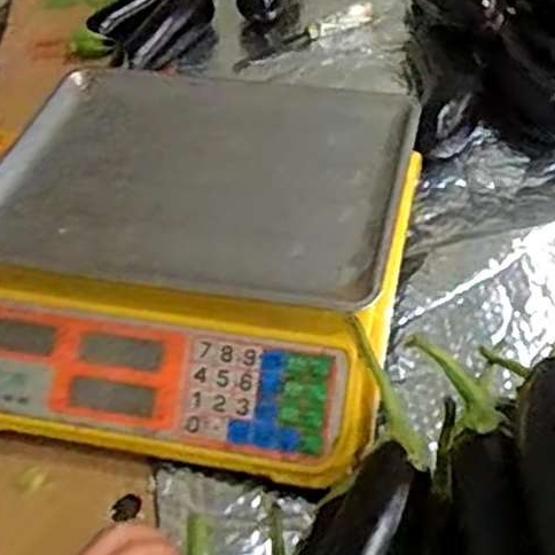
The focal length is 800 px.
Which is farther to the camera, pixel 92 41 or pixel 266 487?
pixel 92 41

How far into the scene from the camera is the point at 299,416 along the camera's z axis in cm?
59.1

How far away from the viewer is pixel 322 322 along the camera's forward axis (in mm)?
585

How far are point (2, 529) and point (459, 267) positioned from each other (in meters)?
0.405

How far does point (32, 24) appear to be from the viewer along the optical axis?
1.111 m

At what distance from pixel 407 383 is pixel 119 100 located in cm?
36.7

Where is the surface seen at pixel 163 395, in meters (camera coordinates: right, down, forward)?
(-0.081, 0.082, 0.616)

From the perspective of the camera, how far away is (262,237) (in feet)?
2.048

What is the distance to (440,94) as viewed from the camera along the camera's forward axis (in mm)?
829

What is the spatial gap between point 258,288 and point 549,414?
8.98 inches

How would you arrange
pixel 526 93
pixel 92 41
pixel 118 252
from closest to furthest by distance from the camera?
1. pixel 118 252
2. pixel 526 93
3. pixel 92 41

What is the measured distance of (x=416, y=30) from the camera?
3.214 feet

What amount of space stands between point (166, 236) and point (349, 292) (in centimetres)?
15.5

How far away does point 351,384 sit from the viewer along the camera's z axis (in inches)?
22.88

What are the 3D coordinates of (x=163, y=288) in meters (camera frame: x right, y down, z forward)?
(-0.083, 0.006, 0.615)

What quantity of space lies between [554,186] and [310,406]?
1.180 ft

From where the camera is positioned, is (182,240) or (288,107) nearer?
(182,240)

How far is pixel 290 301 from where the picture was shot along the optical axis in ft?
1.948

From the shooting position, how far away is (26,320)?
650mm

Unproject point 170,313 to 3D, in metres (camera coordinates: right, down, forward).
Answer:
(-0.078, 0.025, 0.617)

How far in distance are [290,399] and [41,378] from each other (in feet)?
0.632

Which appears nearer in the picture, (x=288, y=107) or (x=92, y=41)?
(x=288, y=107)

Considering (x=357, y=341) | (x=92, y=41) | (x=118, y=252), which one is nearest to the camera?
(x=357, y=341)
